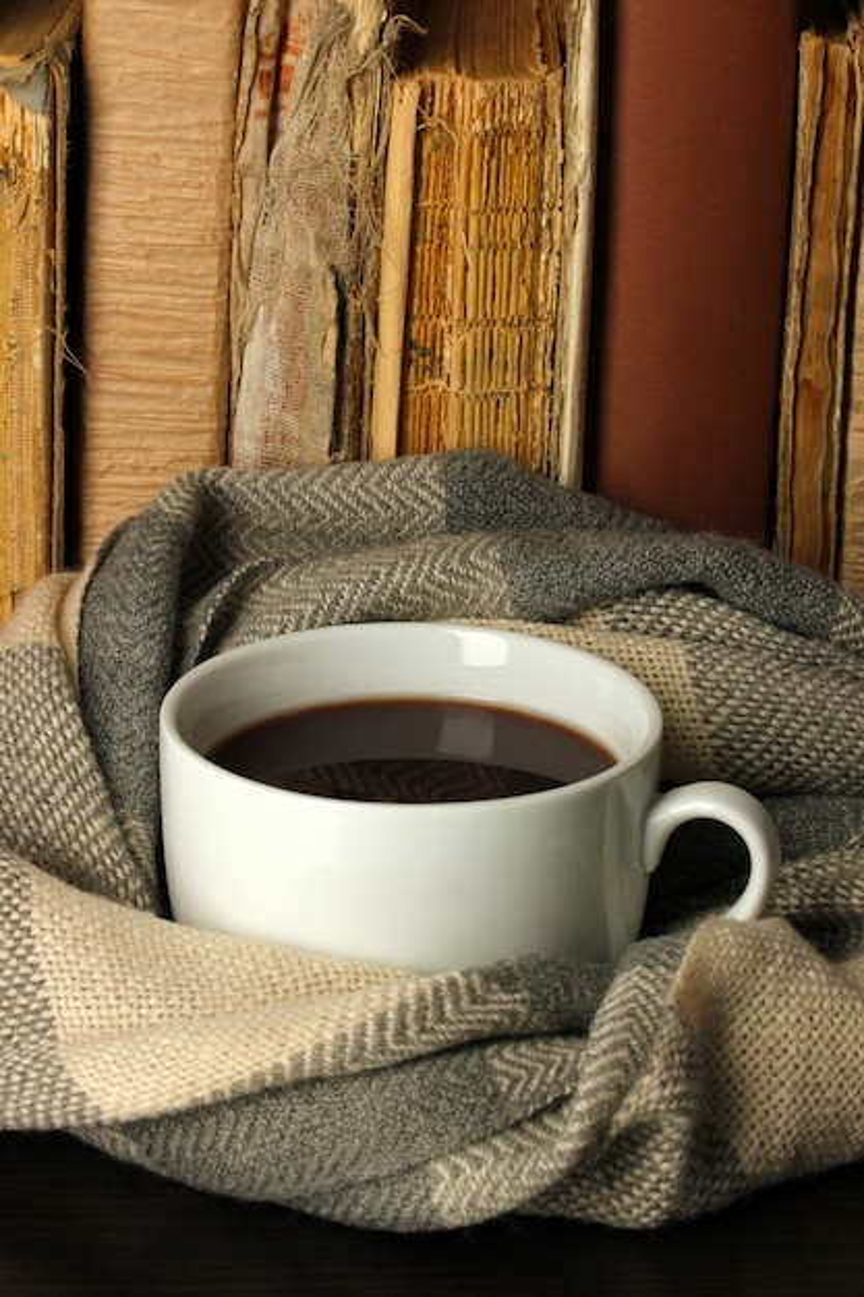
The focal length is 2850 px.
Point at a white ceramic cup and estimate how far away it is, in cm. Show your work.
Pixel: (429, 846)
Endpoints: (164, 792), (773, 829)
Apparent size = √((773 - 164)² + (829 - 792)²) = 610 px
Actual size ≈ 11.9 cm
Depth = focal length × actual size / apparent size = 2850 × 11.9 / 610 = 55.6 cm
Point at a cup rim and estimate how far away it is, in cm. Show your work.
Pixel: (400, 628)
Endpoints: (160, 707), (661, 719)
Apparent size = √((661 - 160)² + (719 - 707)²) = 501 px
Actual size ≈ 10.5 cm
Depth = focal length × actual size / apparent size = 2850 × 10.5 / 501 = 59.7 cm
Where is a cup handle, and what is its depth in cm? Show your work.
Pixel: (730, 815)
Endpoints: (661, 794), (775, 873)
Apparent size = √((775 - 661)² + (873 - 794)²) = 139 px
Actual size ≈ 2.7 cm
Depth = focal length × actual size / apparent size = 2850 × 2.7 / 139 = 55.4 cm
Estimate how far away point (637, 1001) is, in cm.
53.4
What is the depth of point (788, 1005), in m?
0.547
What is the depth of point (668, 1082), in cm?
51.9
